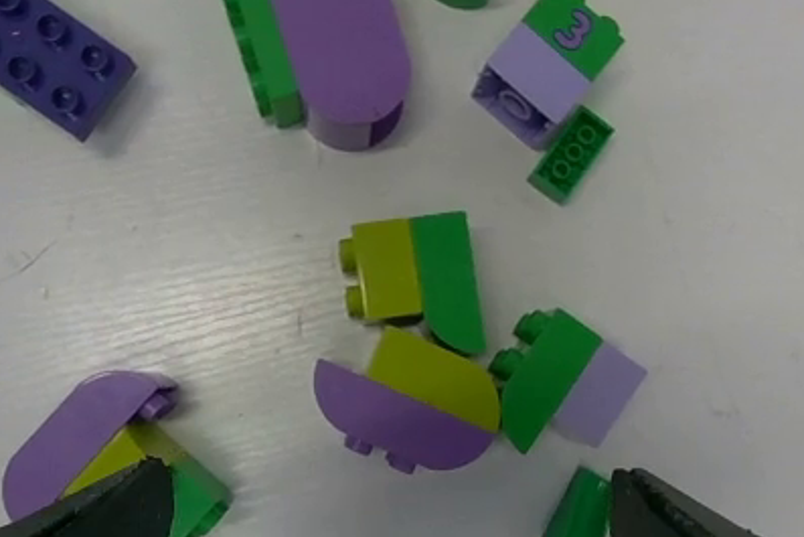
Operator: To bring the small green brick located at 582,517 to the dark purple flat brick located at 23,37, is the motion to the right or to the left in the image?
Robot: left
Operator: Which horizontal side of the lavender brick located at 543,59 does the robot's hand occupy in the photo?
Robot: left
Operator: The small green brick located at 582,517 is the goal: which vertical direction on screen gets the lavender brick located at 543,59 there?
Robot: down
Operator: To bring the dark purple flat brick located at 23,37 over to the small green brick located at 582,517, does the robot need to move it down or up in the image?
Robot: down
